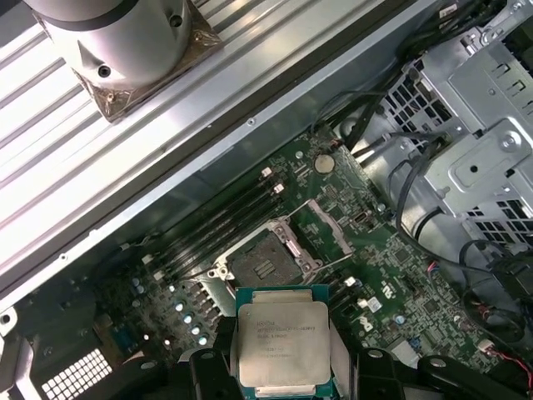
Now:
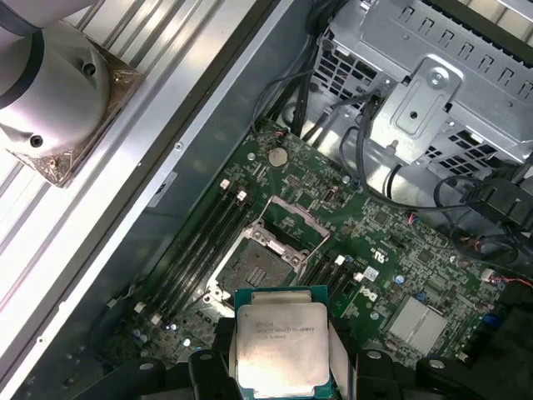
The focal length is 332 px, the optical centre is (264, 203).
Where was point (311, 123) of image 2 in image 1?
[366, 143]
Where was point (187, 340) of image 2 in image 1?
[180, 305]
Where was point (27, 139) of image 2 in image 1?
[97, 67]
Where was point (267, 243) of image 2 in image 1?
[286, 242]
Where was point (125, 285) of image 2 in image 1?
[141, 234]
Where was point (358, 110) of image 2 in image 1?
[415, 146]
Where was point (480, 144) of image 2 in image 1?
[527, 219]
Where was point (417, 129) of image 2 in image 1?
[473, 183]
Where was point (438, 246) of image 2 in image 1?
[447, 301]
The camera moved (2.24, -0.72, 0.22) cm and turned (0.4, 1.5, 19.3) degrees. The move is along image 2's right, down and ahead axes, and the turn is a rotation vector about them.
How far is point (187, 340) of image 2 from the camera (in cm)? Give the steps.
Match in image 1: (180, 305)
Lens distortion: small
Corrected for the turn = (180, 305) rotated by (-0.4, -1.5, -19.3) degrees = (210, 332)
Parallax in x = 210 − 187 = 23 px
Pixels from centre = 210 − 264 = -54 px
Depth = (focal length × move right − pixels from centre × move ahead) ÷ parallax = (332 × 2.24 − (-54) × 0.22) ÷ 23 = (743.68 − (-11.88)) ÷ 23 = 755.56 ÷ 23 = 32.9 cm
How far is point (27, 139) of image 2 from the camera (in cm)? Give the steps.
Match in image 1: (97, 67)
Lens distortion: small
Corrected for the turn = (97, 67) rotated by (-0.4, -1.5, -19.3) degrees = (51, 133)
Parallax in x = 51 − 27 = 24 px
Pixels from centre = 51 − 264 = -213 px
Depth = (focal length × move right − pixels from centre × move ahead) ÷ parallax = (332 × 2.24 − (-213) × 0.22) ÷ 24 = (743.68 − (-46.86)) ÷ 24 = 790.54 ÷ 24 = 32.9 cm
